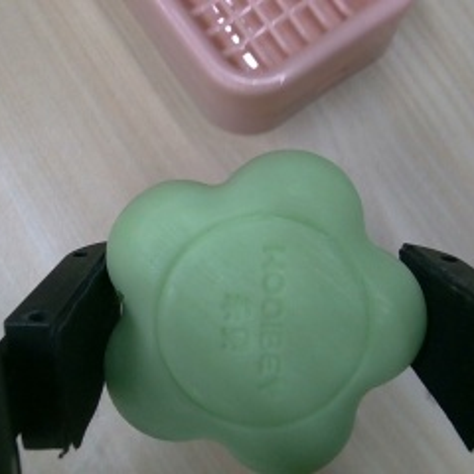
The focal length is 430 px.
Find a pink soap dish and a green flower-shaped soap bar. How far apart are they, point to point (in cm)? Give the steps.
Pink soap dish: at (257, 54), depth: about 14.5 cm
Green flower-shaped soap bar: at (271, 322), depth: about 6.7 cm
Gap in the image plane: about 7.5 cm
Depth gap = 14.5 - 6.7 = 7.8 cm
Distance = sqrt(gap in the image plane^2 + depth gap^2) = sqrt(7.5^2 + 7.8^2) = 10.8 cm
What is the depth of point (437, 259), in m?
0.084
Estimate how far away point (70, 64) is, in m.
0.171
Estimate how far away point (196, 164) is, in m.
0.165
